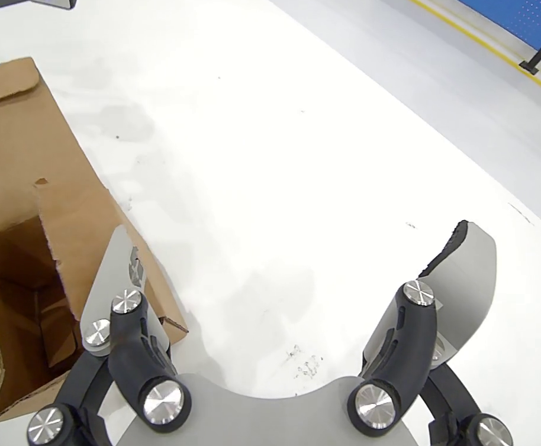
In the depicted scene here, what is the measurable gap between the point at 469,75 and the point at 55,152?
215.3cm

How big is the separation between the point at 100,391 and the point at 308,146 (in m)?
0.272

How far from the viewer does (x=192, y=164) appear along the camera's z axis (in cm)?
27.7

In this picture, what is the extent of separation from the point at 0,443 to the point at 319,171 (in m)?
0.307

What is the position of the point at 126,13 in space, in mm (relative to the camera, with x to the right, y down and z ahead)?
(-207, -295, 387)

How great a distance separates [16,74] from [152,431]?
0.181 m

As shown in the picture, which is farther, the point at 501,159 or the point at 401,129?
the point at 501,159

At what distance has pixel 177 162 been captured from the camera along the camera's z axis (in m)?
0.276

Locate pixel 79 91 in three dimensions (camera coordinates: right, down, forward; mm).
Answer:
(-212, -142, 306)

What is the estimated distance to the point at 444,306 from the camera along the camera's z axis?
0.237ft

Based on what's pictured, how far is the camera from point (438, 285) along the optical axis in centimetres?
7.4

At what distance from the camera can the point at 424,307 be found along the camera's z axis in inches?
2.80

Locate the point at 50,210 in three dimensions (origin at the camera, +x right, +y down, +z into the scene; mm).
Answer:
(-104, -5, 133)

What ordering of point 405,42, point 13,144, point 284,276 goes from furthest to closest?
point 405,42, point 284,276, point 13,144

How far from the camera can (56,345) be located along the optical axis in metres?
0.179

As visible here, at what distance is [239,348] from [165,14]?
45.5 centimetres

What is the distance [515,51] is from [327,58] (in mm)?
2379

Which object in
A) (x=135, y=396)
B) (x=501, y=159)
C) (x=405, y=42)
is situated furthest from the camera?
(x=405, y=42)

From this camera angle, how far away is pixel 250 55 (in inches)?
14.60

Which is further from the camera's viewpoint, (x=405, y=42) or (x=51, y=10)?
(x=405, y=42)

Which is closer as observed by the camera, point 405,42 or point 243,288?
point 243,288

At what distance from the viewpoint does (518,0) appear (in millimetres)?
1639

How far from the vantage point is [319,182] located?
0.285m
